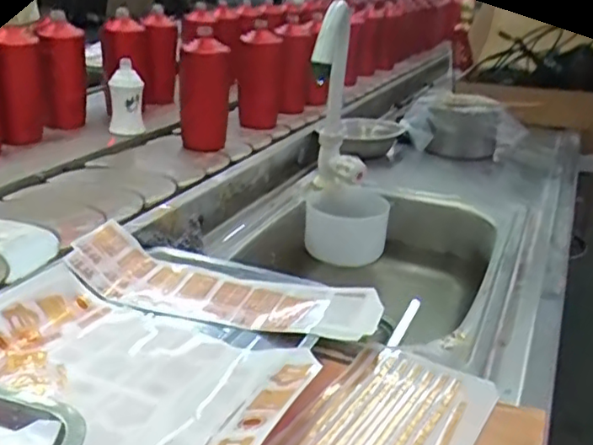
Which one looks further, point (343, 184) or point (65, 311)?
point (343, 184)

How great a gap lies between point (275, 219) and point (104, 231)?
0.25 metres

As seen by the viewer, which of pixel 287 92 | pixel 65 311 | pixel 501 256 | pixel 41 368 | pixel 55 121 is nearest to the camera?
pixel 41 368

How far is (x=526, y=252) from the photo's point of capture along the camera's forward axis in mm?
811

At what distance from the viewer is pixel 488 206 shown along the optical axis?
37.81 inches

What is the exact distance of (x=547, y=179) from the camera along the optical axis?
1.05 meters

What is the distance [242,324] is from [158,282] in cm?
12.0

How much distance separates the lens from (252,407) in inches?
18.64

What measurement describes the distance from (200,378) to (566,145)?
98.0 centimetres

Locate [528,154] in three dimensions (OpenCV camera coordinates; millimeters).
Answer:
(437, -128, 1196)

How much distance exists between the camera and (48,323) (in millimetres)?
583

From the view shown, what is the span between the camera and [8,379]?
523 mm

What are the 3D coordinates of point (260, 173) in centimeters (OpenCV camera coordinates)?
(-5.7, -7.8, 100.2)

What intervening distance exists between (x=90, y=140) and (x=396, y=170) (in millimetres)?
532

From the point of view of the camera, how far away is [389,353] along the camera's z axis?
21.79 inches

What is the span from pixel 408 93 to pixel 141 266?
1.14 meters

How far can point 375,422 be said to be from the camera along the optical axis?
1.593 feet

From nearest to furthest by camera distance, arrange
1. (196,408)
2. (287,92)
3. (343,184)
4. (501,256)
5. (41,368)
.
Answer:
(196,408) < (41,368) < (501,256) < (343,184) < (287,92)

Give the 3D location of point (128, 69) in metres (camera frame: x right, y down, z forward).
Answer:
(-0.266, -0.242, 1.003)

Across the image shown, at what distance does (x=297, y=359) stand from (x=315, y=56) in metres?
0.37

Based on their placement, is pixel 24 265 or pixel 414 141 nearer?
pixel 24 265

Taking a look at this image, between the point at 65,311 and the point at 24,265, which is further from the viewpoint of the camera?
the point at 24,265

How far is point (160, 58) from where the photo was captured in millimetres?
1234
